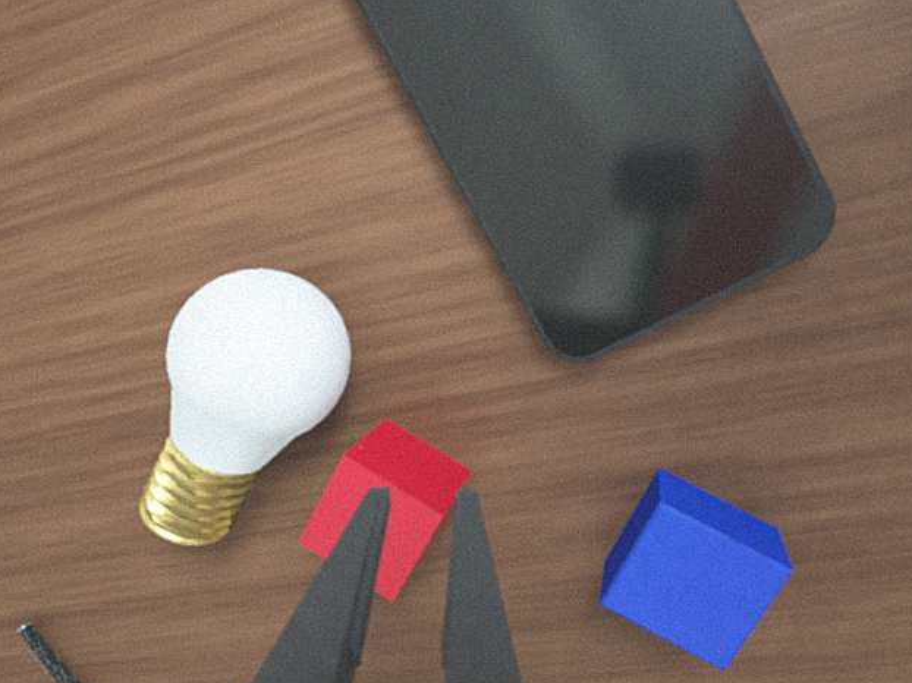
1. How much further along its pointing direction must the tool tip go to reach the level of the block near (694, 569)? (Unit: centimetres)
3.0cm.
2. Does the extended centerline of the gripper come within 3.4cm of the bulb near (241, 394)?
No.
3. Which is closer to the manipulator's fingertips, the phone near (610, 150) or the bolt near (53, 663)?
The phone.
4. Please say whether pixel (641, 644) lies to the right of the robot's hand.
Yes.
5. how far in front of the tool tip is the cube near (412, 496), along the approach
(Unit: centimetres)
4.2cm.
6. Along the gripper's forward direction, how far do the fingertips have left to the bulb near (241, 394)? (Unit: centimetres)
4.5cm.
